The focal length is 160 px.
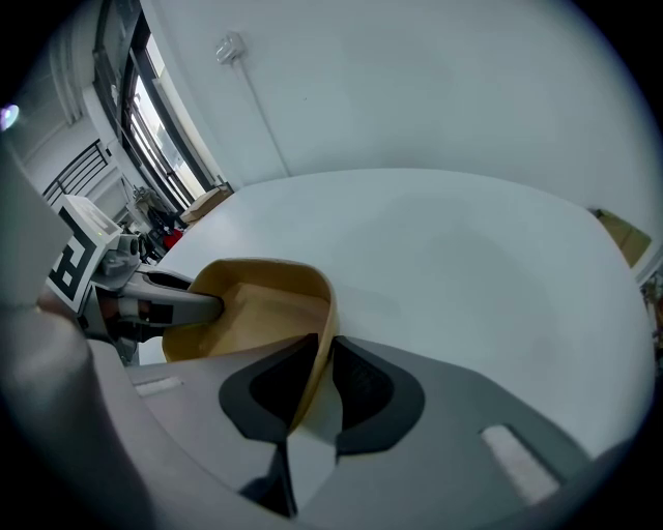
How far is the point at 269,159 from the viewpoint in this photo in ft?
1.62

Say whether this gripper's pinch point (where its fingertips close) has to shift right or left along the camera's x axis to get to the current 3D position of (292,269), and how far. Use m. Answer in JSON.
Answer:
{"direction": "left", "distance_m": 0.025}

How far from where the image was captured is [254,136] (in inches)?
16.96

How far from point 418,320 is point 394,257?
0.07m

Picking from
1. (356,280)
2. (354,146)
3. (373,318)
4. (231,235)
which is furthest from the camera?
(354,146)

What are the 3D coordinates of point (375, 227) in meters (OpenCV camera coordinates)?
(0.058, -0.043, 0.196)

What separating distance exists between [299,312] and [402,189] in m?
0.24

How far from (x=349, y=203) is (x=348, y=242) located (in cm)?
9.5

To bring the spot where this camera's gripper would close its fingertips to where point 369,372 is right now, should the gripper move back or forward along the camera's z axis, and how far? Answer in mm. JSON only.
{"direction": "back", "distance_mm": 42}

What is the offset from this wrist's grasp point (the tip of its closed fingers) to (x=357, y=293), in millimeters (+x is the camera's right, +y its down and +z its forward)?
(32, -22, 37)

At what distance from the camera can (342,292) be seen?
0.492ft

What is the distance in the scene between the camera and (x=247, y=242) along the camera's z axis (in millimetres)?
274

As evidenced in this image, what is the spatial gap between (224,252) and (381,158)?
1.443 ft

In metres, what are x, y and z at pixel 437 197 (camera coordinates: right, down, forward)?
(0.160, -0.094, 0.199)

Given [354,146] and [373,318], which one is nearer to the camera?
[373,318]

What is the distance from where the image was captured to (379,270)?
15.2cm

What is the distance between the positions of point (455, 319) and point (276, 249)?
0.752 feet

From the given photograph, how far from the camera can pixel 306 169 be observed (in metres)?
0.48

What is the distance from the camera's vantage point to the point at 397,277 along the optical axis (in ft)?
0.46

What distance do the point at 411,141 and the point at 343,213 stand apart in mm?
282

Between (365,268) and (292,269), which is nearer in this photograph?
(292,269)

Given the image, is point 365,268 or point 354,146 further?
point 354,146

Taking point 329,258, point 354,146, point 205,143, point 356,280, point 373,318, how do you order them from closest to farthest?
point 373,318 → point 356,280 → point 329,258 → point 354,146 → point 205,143

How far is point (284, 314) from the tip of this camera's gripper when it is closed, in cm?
4.8

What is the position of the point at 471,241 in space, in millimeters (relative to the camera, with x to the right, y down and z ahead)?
(153, -20, 136)

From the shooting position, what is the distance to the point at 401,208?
205 millimetres

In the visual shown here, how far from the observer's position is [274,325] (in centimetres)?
13.7
